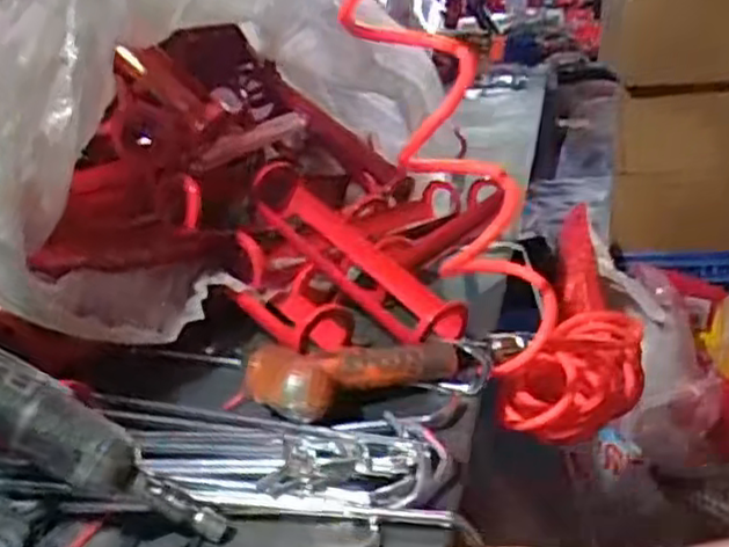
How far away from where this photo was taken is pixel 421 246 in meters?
0.77

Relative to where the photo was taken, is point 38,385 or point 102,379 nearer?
point 38,385

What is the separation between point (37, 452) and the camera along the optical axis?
44.0 cm

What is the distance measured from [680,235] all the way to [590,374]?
0.69m

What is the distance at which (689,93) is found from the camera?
40.90 inches

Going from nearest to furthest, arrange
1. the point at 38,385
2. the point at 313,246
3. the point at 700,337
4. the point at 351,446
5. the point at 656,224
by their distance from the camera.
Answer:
the point at 38,385, the point at 351,446, the point at 313,246, the point at 700,337, the point at 656,224

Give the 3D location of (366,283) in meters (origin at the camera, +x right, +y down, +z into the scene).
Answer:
(0.002, 0.010, 0.744)

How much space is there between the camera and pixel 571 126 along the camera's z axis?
1852mm

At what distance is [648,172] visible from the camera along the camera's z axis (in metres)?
1.14

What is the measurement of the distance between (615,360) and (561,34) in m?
1.58

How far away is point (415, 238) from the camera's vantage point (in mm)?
771

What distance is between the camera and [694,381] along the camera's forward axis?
0.91m

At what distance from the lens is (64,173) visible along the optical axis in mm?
574

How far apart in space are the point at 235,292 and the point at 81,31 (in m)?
0.23

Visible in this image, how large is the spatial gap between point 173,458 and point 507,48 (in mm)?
1607

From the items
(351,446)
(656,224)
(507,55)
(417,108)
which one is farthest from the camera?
(507,55)

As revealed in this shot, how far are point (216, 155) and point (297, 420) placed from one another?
1.080ft

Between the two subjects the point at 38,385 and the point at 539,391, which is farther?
the point at 539,391

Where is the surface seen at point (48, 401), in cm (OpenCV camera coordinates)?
(-17.3, 7.0, 44.9)

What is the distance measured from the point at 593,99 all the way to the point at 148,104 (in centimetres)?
164.7

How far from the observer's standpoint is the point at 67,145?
1.852 feet

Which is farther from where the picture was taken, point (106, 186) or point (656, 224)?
point (656, 224)

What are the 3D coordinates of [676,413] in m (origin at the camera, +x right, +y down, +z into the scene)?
(0.339, 0.152, 0.878)
